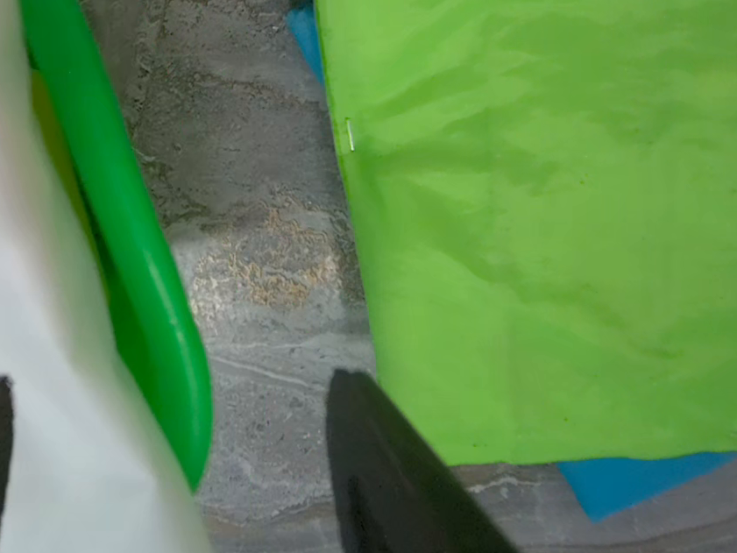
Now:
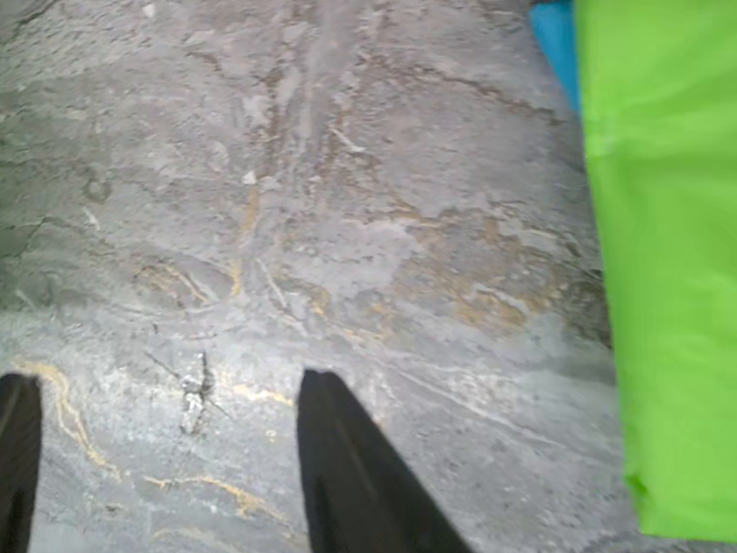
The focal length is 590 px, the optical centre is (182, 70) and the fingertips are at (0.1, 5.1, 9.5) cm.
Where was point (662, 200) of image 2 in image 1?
[393, 191]
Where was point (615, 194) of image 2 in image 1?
[359, 186]
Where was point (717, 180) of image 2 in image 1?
[433, 170]
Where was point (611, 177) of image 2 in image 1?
[355, 172]
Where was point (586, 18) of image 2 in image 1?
[325, 28]
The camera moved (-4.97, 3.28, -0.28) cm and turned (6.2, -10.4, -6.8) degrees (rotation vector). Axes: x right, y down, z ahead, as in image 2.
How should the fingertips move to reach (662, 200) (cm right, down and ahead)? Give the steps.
Same point in image 1: (393, 191)
Lens distortion: small
Corrected for the turn = (393, 191) rotated by (-6.2, 10.4, 6.8) degrees = (511, 308)
Shift in x = 511 - 662 = -151 px
Pixels from centre = 511 - 182 = 329 px
Depth = (focal length · move right - pixels from centre · move ahead) / shift = (590 · (-4.97) - 329 · (-0.28)) / (-151) = (-2932.3 - (-92.12)) / (-151) = -2840.18 / (-151) = 18.8 cm
Right of the camera ≈ 15.4 cm
Down from the camera ≈ 3.9 cm
Offset = (right, down, depth) - fingertips = (15.4, 3.9, 18.8) - (0.1, 5.1, 9.5) = (15.3, -1.2, 9.3) cm
Between the fingers? no
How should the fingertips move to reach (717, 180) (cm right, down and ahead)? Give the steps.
Same point in image 1: (433, 170)
Lens distortion: small
Corrected for the turn = (433, 170) rotated by (-6.2, 10.4, 6.8) degrees = (561, 291)
Shift in x = 561 - 717 = -156 px
Pixels from centre = 561 - 182 = 379 px
Depth = (focal length · move right - pixels from centre · move ahead) / shift = (590 · (-4.97) - 379 · (-0.28)) / (-156) = (-2932.3 - (-106.12)) / (-156) = -2826.18 / (-156) = 18.1 cm
Right of the camera ≈ 16.5 cm
Down from the camera ≈ 3.2 cm
Offset = (right, down, depth) - fingertips = (16.5, 3.2, 18.1) - (0.1, 5.1, 9.5) = (16.4, -1.9, 8.6) cm
Between the fingers? no
